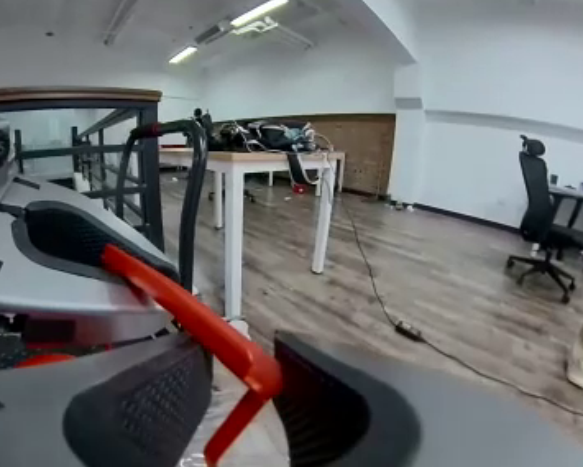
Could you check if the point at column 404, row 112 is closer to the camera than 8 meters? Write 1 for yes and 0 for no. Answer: 1
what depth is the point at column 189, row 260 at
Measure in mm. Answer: Roughly 431 millimeters from the viewpoint.
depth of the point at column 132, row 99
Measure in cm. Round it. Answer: Estimated at 75 centimeters.
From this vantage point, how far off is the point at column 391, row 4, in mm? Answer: It's about 2091 millimeters away.
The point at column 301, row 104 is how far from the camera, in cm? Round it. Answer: 461 centimeters or so.
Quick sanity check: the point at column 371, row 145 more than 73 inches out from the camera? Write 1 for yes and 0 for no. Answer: 1
